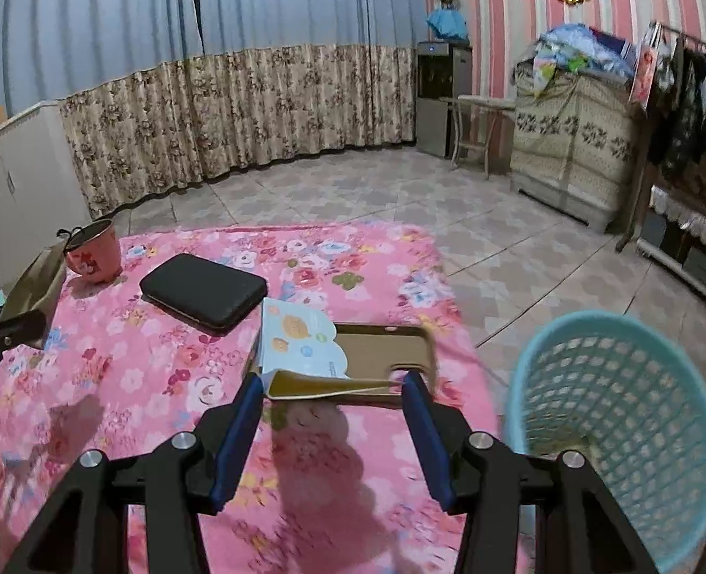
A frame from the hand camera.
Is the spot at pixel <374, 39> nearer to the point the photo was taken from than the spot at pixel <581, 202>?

No.

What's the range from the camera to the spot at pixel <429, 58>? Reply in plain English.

Depth: 2.20 metres.

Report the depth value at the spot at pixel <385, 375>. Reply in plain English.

Roughly 0.25 metres.

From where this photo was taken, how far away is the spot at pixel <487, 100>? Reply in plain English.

Depth: 1.96 metres.

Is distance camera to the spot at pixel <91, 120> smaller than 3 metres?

Yes.

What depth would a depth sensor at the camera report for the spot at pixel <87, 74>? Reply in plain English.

The depth is 1.24 metres.

